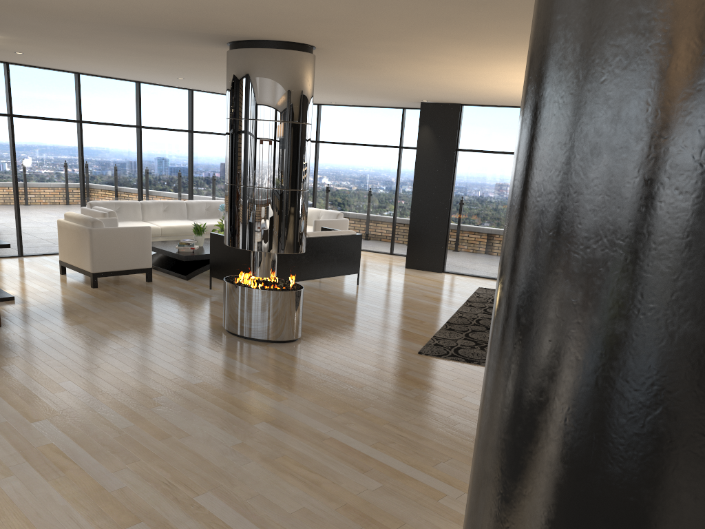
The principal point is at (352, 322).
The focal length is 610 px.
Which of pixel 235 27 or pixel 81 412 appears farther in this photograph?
pixel 235 27

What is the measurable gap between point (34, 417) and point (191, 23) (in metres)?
3.17

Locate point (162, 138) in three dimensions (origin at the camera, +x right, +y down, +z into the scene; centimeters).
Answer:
(-327, -317, 1043)

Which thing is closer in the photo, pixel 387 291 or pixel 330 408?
pixel 330 408

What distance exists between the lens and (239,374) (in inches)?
201

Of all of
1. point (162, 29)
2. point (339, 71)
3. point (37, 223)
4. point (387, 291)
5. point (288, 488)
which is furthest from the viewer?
point (37, 223)

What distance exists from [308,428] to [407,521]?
1.20 meters

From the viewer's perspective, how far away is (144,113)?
33.2 feet

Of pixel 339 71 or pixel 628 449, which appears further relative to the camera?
pixel 339 71

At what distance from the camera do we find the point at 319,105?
11.8 metres

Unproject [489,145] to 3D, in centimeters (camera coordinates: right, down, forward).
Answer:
(219, -283, 972)

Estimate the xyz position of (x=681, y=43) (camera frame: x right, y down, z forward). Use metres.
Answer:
(0.43, -0.37, 0.80)

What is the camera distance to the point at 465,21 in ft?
13.2

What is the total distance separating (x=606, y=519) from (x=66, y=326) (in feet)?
19.7

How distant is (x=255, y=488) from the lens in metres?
3.41

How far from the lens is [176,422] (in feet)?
13.6

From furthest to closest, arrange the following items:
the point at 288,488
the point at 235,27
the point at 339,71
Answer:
the point at 339,71 → the point at 235,27 → the point at 288,488

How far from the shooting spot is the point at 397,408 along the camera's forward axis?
183 inches

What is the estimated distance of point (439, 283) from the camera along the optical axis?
949 cm

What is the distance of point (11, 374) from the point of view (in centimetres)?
475

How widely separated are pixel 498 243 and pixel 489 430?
365 inches

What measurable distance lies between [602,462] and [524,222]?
405 mm

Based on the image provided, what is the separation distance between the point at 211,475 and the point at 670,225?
10.2 feet
